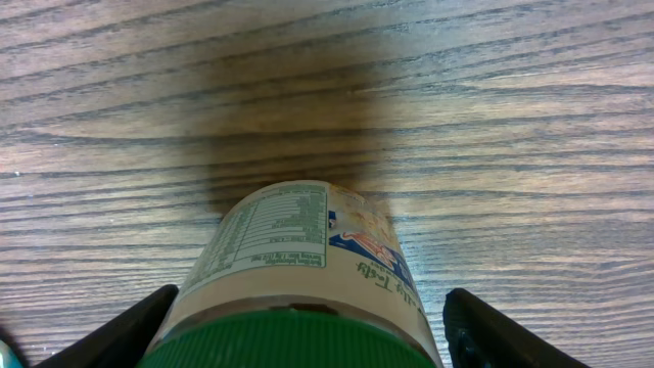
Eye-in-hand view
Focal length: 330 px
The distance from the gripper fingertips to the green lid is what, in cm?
4.3

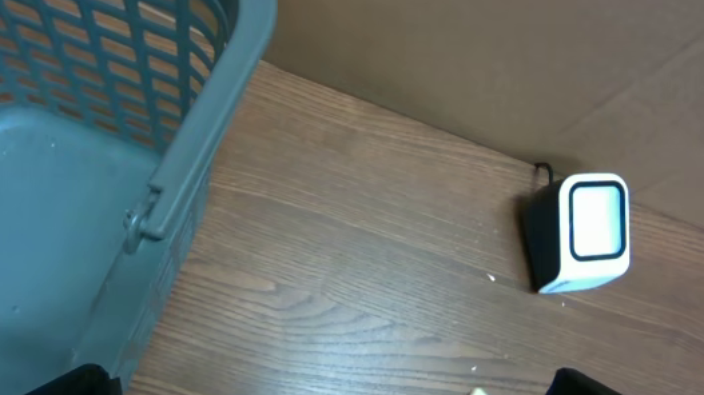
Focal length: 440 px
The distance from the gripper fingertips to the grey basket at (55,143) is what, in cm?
45.0

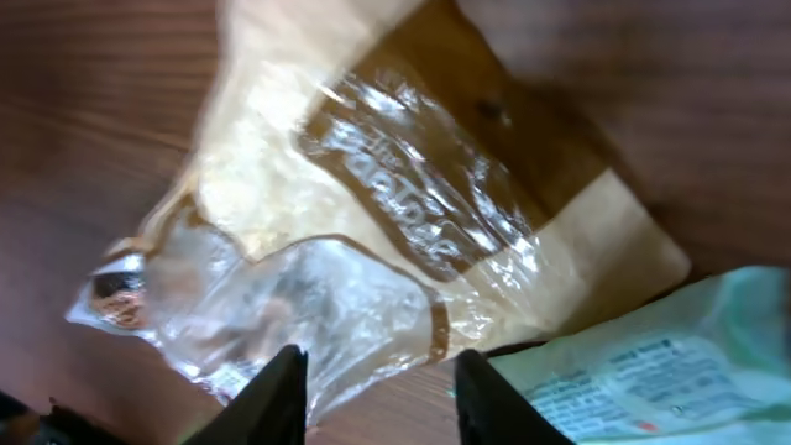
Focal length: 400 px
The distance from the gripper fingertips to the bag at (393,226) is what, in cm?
4.8

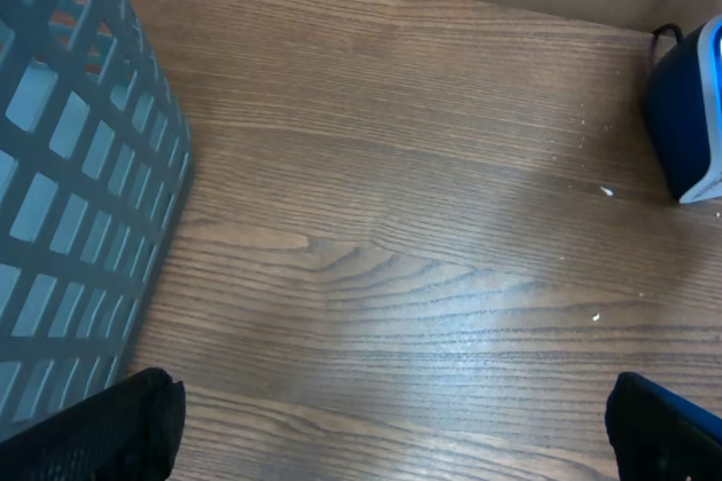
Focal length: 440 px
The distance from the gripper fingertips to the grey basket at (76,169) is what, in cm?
17.4

